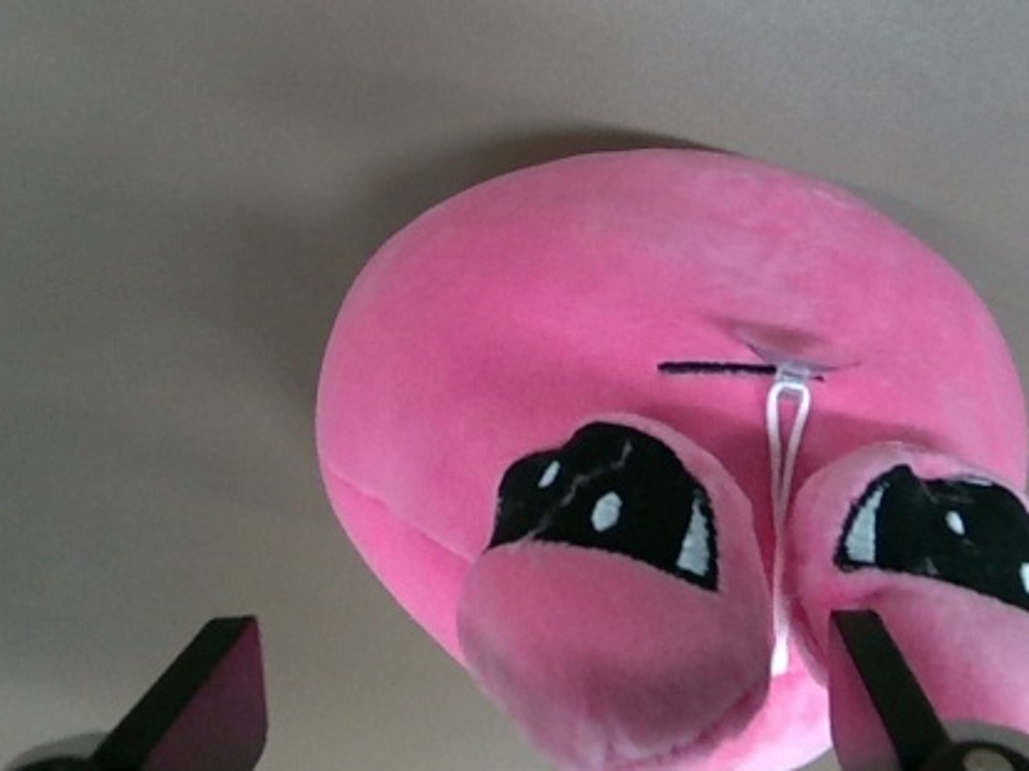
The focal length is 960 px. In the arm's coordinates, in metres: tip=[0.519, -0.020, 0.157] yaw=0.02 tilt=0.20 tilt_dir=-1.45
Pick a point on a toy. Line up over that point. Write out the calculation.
Toy: pixel (663, 407)
Where the gripper would land: (547, 630)
Error right in the image ≈ 0.022 m
Error up in the image ≈ 0.030 m
Image right, in the arm's axes = (cos(yaw), sin(yaw)) = (cos(0.02), sin(0.02)) = (1.000, 0.020)
Image up, in the arm's axes = (-sin(yaw), cos(yaw)) = (-0.020, 1.000)
Move = error right * image right + error up * image up = 0.022 * (1.000, 0.020) + 0.030 * (-0.020, 1.000) = (0.021, 0.030) m
Goal = tip + move = (0.519, -0.020) + (0.021, 0.030) = (0.540, 0.010) m
Distance to move = sqrt(0.021^2 + 0.030^2) = 0.037 m
Lined up to begin with (within 0.02 m)? 0.037 >= 0.02, so no
